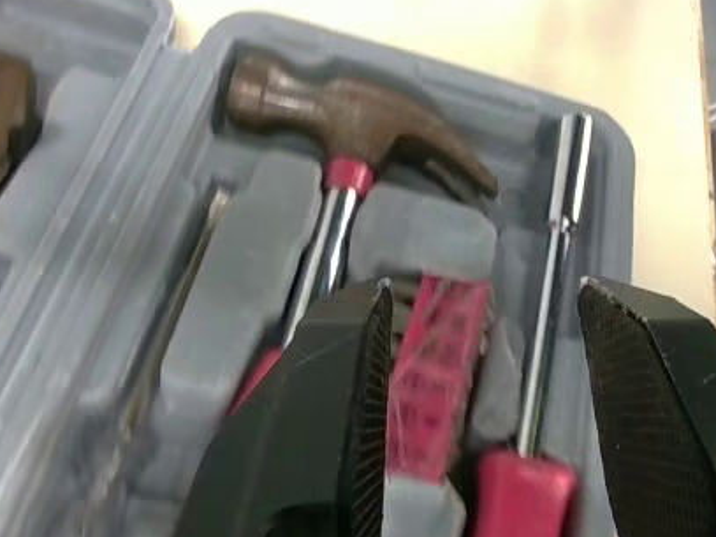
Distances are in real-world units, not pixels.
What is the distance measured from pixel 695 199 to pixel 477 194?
0.077 metres

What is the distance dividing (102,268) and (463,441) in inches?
3.35

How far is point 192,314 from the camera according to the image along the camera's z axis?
153 mm

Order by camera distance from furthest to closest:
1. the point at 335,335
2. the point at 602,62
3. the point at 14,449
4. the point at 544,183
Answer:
the point at 602,62 > the point at 544,183 > the point at 14,449 > the point at 335,335

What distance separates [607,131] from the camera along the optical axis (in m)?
0.182

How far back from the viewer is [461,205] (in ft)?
0.564

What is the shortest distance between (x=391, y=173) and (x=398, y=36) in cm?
5.8

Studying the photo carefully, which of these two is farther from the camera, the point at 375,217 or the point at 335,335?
the point at 375,217

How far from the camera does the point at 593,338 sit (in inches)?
3.57

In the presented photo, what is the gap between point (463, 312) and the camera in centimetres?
15.6

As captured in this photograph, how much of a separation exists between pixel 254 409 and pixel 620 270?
125 millimetres

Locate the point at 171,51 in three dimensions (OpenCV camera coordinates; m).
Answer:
(-0.047, -0.055, 0.178)

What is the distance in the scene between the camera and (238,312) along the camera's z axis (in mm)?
154

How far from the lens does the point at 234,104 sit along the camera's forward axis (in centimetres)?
17.7

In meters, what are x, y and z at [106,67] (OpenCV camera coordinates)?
(-0.064, -0.052, 0.182)

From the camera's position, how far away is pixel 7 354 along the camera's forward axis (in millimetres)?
142

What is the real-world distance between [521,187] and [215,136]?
80 mm

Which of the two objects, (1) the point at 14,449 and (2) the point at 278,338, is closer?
(1) the point at 14,449

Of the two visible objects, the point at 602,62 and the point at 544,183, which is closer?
the point at 544,183

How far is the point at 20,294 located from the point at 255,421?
0.100 meters

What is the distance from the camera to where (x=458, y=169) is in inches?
6.89

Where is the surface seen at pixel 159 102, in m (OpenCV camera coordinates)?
(-0.048, -0.040, 0.172)

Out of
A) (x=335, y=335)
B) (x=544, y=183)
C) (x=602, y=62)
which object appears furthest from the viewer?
(x=602, y=62)
